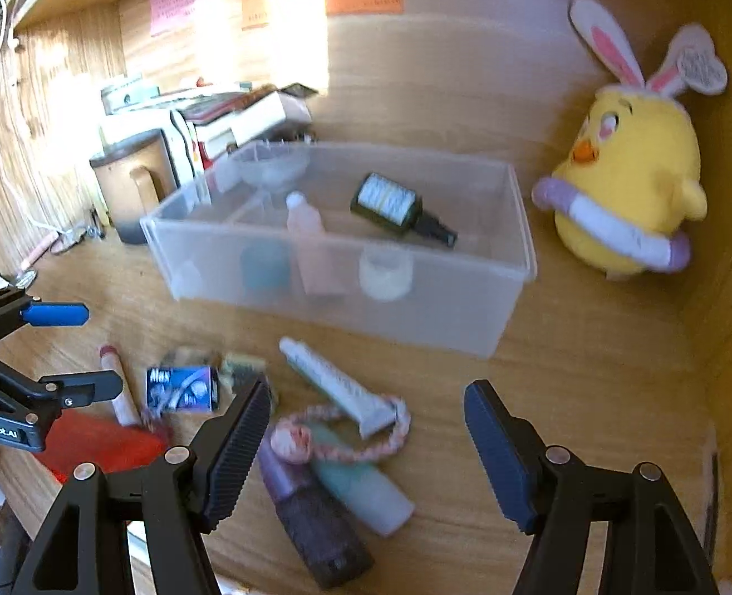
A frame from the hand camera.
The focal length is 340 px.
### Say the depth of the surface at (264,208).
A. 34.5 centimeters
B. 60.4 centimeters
A.

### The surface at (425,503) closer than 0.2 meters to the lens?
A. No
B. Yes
B.

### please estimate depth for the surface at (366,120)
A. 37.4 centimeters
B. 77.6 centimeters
A.

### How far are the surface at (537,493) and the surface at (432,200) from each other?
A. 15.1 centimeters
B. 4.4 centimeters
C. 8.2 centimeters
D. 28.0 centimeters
D.

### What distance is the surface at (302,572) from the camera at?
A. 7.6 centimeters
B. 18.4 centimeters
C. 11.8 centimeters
C.

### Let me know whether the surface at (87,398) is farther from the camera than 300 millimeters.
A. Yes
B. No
B.

